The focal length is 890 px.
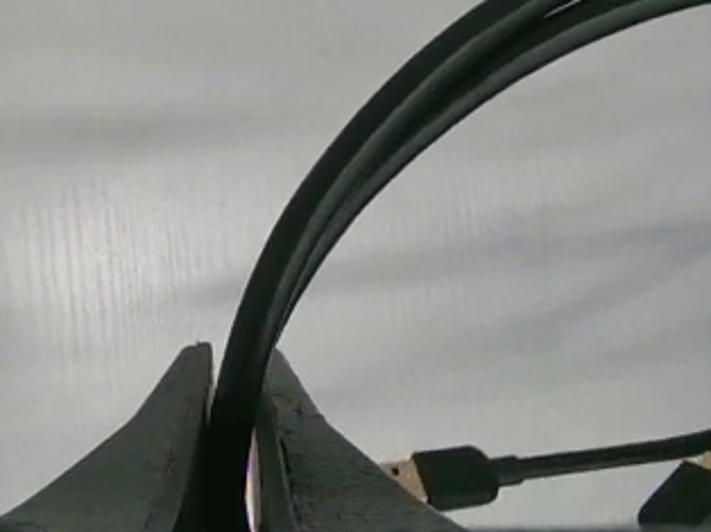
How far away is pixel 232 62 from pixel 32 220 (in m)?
0.093

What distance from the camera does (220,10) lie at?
32.1cm

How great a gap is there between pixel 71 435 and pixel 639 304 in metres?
0.255

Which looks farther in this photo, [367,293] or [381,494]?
[367,293]

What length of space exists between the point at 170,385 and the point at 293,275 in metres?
0.024

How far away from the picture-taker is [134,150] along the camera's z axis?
1.005ft

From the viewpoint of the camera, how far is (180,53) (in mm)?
314

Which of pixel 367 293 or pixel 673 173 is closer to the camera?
pixel 367 293

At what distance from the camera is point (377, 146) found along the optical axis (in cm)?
11.1

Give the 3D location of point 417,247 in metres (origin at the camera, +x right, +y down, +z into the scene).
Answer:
(0.024, -0.007, 0.359)

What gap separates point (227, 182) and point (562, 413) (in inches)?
7.04

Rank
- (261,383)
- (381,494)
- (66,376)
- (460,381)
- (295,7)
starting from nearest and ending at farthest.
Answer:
(381,494) < (261,383) < (66,376) < (295,7) < (460,381)

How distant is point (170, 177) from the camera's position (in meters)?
0.312

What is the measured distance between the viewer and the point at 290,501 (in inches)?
3.24

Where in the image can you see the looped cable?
[417,93]

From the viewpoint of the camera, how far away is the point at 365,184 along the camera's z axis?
113mm

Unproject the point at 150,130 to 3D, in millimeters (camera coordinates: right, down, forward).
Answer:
(-73, -48, 309)

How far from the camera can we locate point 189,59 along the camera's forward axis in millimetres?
316
